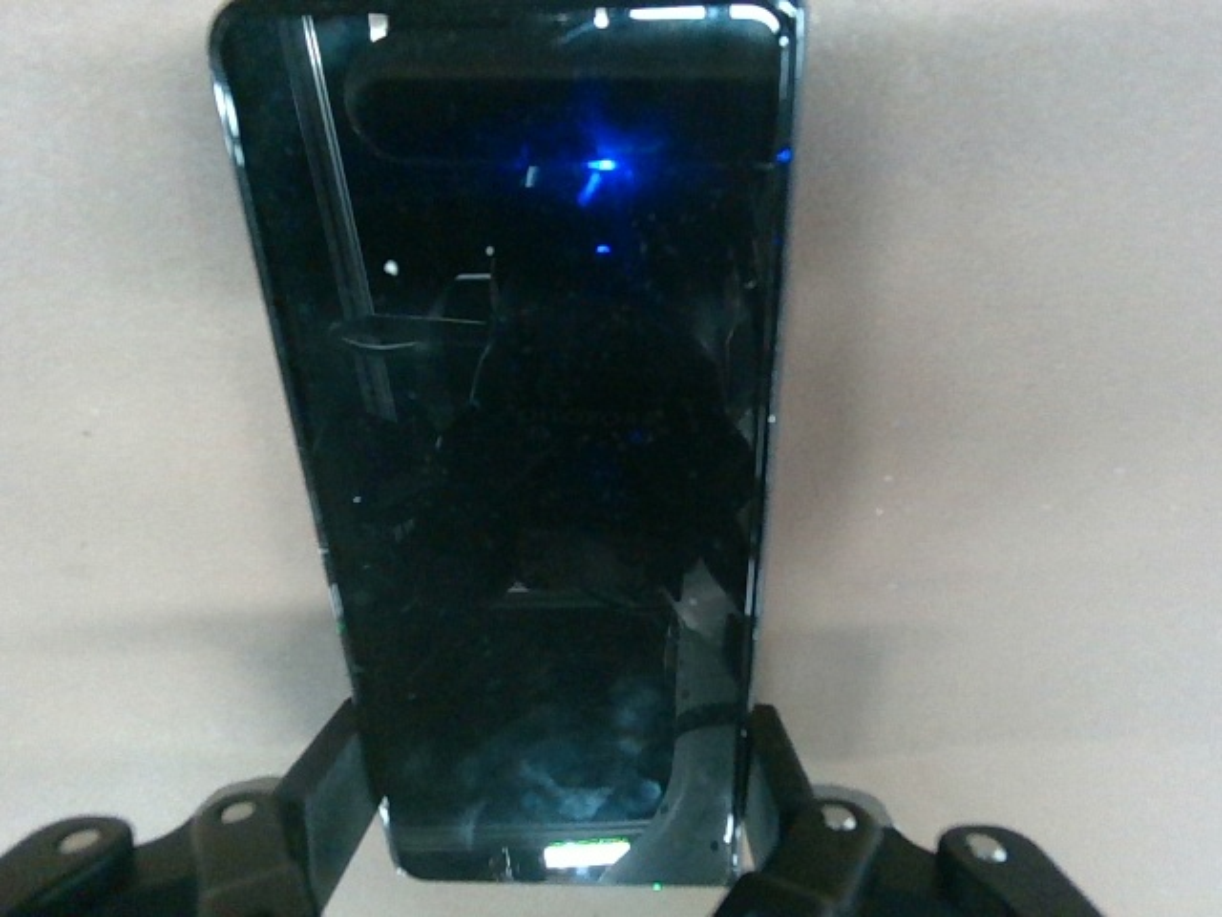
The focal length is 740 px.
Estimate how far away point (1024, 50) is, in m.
0.096
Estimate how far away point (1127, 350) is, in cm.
11.4
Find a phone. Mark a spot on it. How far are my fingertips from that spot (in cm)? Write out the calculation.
Where the fingertips would meet: pixel (567, 730), depth ≈ 16.4 cm
Phone: pixel (516, 205), depth ≈ 8.6 cm
Forward = object depth − fingertip depth = 8.6 − 16.4 = -7.8 cm
Right of the fingertips ≈ -0.1 cm
Down from the fingertips ≈ -9.0 cm
Straight-line distance = √(forward² + right² + down²) = √((-7.8)² + (-0.1)² + (-9.0)²) = 11.9 cm
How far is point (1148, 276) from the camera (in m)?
0.108
